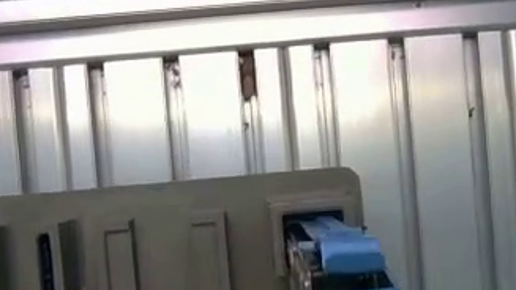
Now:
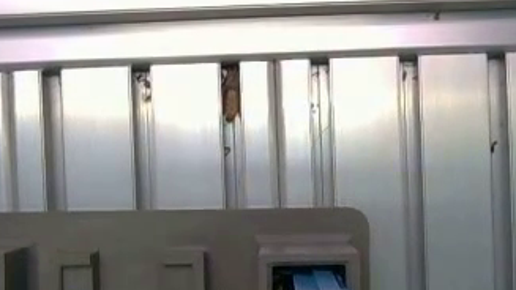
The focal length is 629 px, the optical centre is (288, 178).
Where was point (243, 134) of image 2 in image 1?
[260, 112]
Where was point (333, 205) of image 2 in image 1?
[335, 166]
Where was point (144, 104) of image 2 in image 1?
[174, 90]
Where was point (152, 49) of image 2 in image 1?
[179, 42]
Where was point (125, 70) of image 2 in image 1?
[157, 61]
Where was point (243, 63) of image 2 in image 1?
[257, 51]
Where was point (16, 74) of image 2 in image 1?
[65, 69]
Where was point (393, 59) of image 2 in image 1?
[383, 41]
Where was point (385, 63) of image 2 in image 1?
[377, 46]
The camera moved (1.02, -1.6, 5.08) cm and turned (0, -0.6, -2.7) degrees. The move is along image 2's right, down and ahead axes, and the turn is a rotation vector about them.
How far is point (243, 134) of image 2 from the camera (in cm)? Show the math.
Match in image 1: (260, 112)
Lens distortion: small
With the camera's turn undone = (260, 112) rotated by (0, 0.6, 2.7) degrees = (270, 111)
Disparity in x = 270 − 243 = 27 px
Pixels from centre = 270 − 288 = -18 px
Depth = (focal length × move right − pixels from centre × move ahead) / disparity = (629 × 1.02 − (-18) × 5.08) / 27 = (641.58 − (-91.44)) / 27 = 733.02 / 27 = 27.1 cm
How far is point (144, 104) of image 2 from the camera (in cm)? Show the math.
Match in image 1: (174, 90)
Lens distortion: small
With the camera's turn undone = (174, 90) rotated by (0, 0.6, 2.7) degrees = (185, 85)
Disparity in x = 185 − 144 = 41 px
Pixels from centre = 185 − 288 = -103 px
Depth = (focal length × move right − pixels from centre × move ahead) / disparity = (629 × 1.02 − (-103) × 5.08) / 41 = (641.58 − (-523.24)) / 41 = 1164.82 / 41 = 28.4 cm
